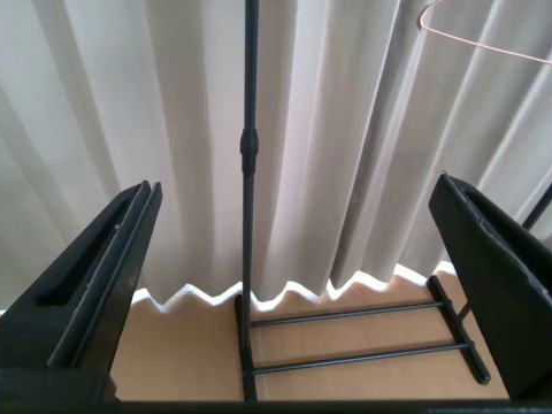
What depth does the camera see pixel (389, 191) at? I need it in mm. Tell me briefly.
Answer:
Measured from the camera, pixel (389, 191) is 1179 millimetres away.
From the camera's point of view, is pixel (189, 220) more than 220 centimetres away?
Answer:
No.
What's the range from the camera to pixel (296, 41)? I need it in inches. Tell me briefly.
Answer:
From where the picture was taken, pixel (296, 41) is about 29.5 inches away.
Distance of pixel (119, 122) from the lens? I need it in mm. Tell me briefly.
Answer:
Looking through the camera, pixel (119, 122) is about 852 millimetres away.
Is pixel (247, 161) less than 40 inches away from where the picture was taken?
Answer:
Yes.
